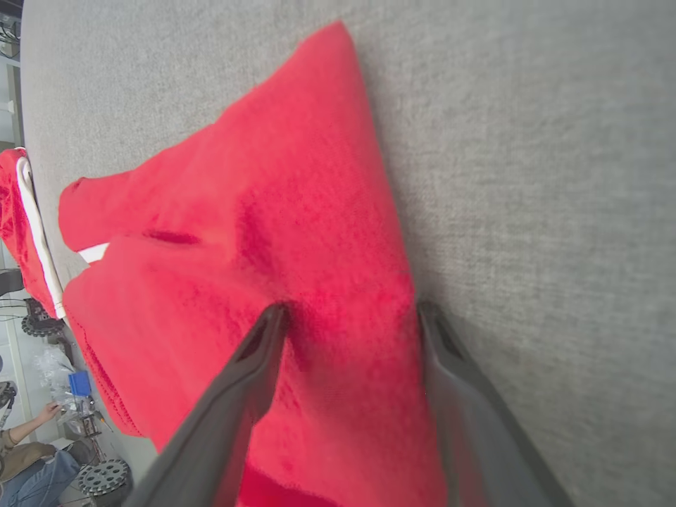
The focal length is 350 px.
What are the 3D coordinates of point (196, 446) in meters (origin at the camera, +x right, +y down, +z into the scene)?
(-0.025, 0.035, 0.062)

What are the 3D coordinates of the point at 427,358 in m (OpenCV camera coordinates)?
(0.021, 0.024, 0.080)

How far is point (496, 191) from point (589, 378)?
0.042 m

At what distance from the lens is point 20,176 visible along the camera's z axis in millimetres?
416

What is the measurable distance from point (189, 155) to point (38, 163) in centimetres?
37.7

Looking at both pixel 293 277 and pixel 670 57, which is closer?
pixel 670 57

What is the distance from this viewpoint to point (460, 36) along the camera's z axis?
0.071 metres

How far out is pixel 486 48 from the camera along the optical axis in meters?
0.068

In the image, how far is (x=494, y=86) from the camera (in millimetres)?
68

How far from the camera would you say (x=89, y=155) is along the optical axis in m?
0.237

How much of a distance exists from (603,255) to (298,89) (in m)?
0.074

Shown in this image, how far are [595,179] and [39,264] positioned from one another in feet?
1.777

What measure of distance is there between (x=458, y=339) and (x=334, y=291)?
33 mm

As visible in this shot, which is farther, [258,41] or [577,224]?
[258,41]

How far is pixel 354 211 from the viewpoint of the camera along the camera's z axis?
86mm

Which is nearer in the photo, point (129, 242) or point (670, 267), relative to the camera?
point (670, 267)

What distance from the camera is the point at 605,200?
0.060 m

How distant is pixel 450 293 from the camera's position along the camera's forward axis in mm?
83

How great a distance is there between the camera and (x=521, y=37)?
0.064 meters

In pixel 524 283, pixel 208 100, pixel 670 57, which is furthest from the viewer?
pixel 208 100

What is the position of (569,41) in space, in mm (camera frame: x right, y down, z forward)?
(42, -38, 60)

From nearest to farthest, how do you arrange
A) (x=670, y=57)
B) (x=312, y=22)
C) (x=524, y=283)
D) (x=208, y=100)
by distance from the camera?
(x=670, y=57)
(x=524, y=283)
(x=312, y=22)
(x=208, y=100)

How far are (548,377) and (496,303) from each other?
0.018 metres
